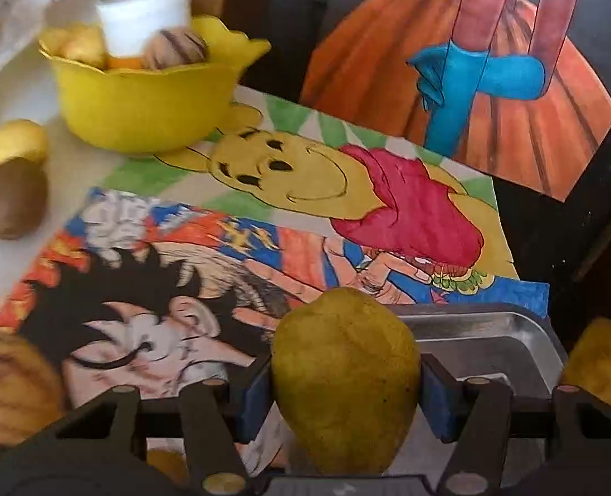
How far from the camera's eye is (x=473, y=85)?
0.65 meters

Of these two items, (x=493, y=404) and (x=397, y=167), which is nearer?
(x=493, y=404)

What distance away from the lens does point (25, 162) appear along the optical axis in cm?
24.4

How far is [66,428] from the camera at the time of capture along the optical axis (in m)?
0.07

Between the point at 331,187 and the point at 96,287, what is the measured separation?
234 mm

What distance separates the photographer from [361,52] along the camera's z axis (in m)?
0.65

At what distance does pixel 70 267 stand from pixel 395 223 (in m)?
0.27

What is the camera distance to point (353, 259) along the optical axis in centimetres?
29.4

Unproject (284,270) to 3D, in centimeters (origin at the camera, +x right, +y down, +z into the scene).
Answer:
(-1.4, 1.5, 28.0)

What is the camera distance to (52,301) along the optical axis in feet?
0.71

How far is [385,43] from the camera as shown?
2.073 feet

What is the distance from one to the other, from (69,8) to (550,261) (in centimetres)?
103.9

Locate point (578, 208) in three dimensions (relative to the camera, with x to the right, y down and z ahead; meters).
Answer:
(0.604, -0.095, 0.773)

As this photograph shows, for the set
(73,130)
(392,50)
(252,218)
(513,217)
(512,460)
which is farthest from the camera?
(513,217)

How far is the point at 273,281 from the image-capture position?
0.27 meters

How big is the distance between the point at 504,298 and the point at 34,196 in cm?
35.3

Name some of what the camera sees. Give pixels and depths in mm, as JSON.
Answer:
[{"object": "metal tray", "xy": [487, 340], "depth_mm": 269}, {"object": "brown fruit", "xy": [14, 197], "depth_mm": 229}, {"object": "yellow-green pear", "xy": [345, 368], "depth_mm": 113}, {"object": "yellow bowl", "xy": [147, 100], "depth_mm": 291}]
